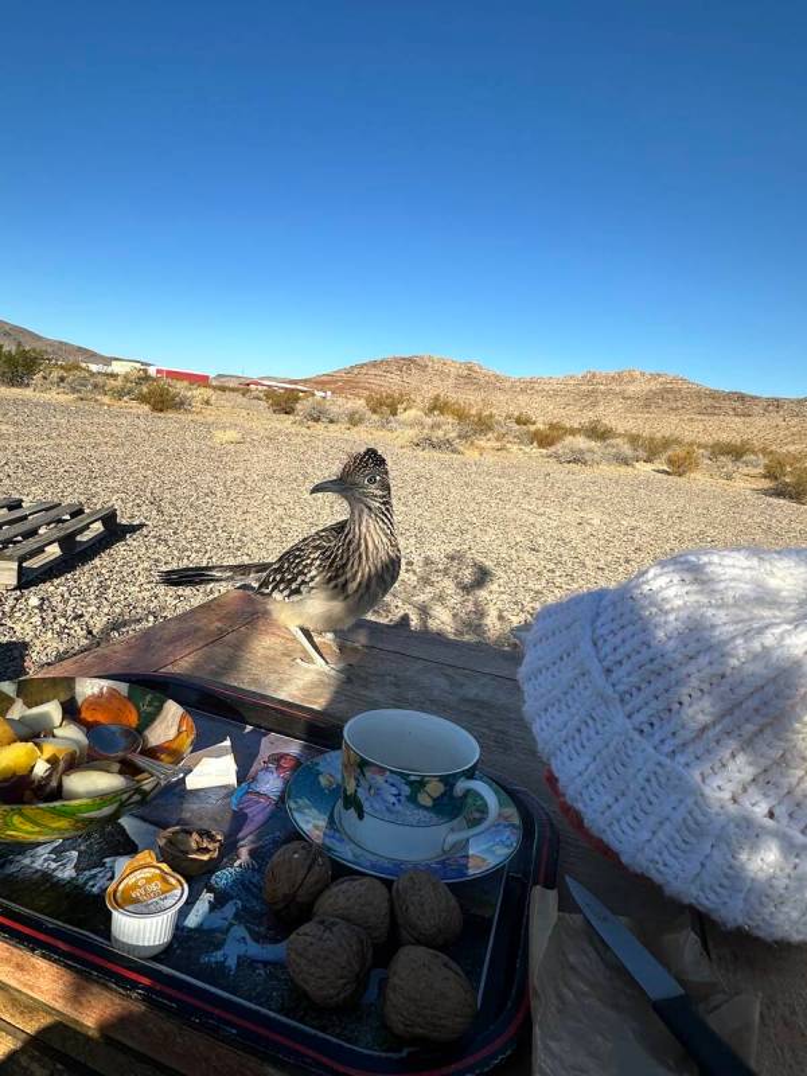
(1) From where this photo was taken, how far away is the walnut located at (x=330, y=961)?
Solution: 0.373 meters
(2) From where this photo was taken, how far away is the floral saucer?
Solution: 0.462 meters
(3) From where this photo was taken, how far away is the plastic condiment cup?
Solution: 0.396 meters
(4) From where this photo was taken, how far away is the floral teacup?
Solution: 0.462 meters
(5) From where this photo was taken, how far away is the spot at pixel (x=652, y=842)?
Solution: 0.402 meters
